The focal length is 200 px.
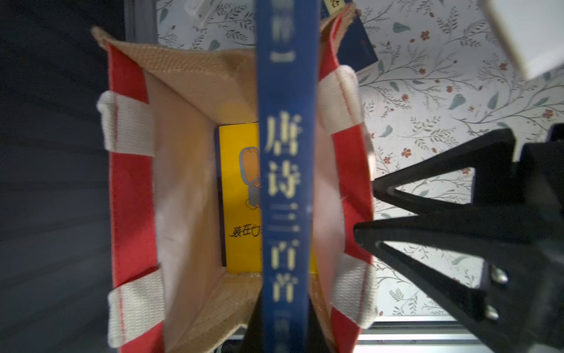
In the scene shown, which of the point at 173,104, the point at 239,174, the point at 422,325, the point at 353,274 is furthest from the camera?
the point at 422,325

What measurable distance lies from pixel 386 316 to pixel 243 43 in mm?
541

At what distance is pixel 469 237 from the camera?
75mm

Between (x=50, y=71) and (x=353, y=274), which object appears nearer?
(x=353, y=274)

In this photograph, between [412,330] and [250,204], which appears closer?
[250,204]

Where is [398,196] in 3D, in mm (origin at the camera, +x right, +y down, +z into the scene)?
(87, 14, 148)

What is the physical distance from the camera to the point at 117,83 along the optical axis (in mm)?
140

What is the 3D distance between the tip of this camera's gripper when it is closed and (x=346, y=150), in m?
0.090

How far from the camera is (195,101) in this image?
211 mm

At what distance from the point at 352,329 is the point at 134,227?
6.66 inches

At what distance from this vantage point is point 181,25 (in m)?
0.387

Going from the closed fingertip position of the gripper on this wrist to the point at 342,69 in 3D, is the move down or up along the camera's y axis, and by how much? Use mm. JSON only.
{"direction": "up", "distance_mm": 111}

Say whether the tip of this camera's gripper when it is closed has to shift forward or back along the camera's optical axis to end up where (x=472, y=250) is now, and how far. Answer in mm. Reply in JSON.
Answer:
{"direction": "back", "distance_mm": 20}

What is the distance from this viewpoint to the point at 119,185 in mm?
138

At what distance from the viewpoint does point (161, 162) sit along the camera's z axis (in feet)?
0.575

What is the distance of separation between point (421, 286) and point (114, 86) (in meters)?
0.222

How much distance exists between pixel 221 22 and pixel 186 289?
426 millimetres

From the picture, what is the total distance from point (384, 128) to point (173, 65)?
33.9cm

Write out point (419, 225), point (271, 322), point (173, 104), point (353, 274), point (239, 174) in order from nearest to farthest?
point (271, 322) → point (419, 225) → point (353, 274) → point (173, 104) → point (239, 174)

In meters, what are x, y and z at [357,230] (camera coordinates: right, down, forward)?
(0.045, 0.030, 0.117)

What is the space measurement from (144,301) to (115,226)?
0.186ft

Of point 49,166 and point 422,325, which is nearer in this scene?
point 49,166

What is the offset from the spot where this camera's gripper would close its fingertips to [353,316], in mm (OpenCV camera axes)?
(48, 37, 36)

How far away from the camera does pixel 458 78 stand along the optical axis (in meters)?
0.351

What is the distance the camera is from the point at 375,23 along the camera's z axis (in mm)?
361

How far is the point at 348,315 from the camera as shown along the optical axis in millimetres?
135

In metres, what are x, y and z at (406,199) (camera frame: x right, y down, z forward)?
(0.092, 0.016, 0.147)
